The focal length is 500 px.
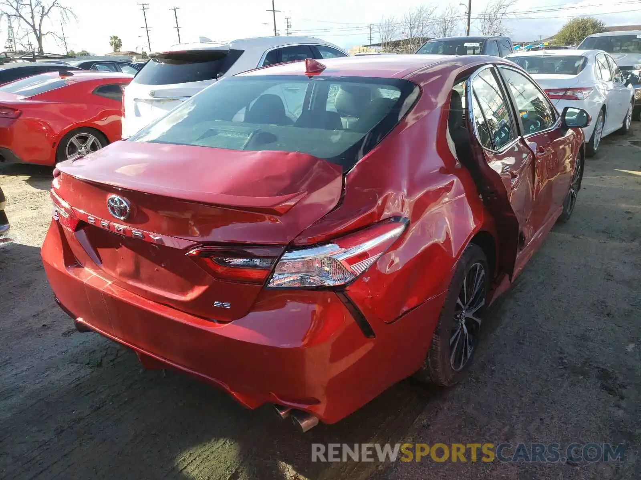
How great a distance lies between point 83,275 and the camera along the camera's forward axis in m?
2.23

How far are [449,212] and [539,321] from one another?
1.51 meters

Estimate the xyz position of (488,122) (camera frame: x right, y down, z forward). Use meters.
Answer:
(0.95, -0.66, 2.83)

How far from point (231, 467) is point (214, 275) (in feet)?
3.05

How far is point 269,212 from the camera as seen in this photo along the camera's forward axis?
1712 millimetres

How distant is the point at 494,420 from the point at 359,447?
68cm

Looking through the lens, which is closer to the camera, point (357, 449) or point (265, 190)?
point (265, 190)

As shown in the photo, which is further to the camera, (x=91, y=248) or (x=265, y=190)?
(x=91, y=248)

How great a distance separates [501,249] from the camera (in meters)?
2.92

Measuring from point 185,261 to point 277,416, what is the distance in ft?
3.21

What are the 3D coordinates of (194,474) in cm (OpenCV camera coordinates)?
(-53, 99, 214)

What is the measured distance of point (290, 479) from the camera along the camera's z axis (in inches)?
83.0

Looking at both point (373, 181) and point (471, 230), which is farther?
point (471, 230)

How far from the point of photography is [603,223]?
5.04m

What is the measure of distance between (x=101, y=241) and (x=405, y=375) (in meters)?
1.43

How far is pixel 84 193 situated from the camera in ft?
6.90

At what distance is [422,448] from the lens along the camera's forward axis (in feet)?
7.45

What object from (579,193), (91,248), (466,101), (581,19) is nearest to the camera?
(91,248)

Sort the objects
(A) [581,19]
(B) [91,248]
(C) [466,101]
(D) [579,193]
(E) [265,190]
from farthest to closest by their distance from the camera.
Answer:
1. (A) [581,19]
2. (D) [579,193]
3. (C) [466,101]
4. (B) [91,248]
5. (E) [265,190]

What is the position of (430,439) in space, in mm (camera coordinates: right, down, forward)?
(506, 919, 2320)

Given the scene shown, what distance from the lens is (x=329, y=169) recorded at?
1.95 m

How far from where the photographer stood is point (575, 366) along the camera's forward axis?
2.82m

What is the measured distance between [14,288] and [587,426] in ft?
12.7
